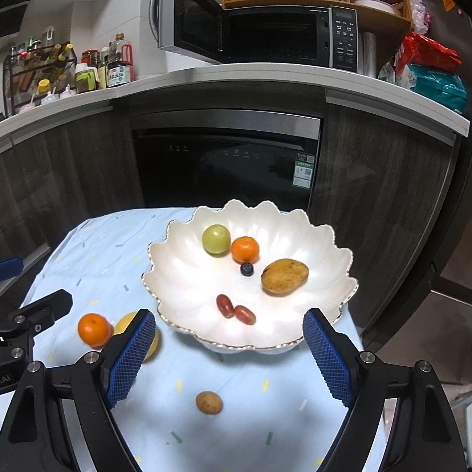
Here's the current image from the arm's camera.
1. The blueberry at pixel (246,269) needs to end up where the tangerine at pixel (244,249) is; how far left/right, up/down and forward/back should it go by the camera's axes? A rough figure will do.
left: 0 centimeters, then up: 3 centimeters, then forward: 1 centimeter
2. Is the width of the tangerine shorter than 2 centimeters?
no
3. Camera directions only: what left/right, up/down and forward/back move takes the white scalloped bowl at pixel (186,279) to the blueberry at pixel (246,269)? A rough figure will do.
right: 9 centimeters, then up: 1 centimeter, then forward: 1 centimeter
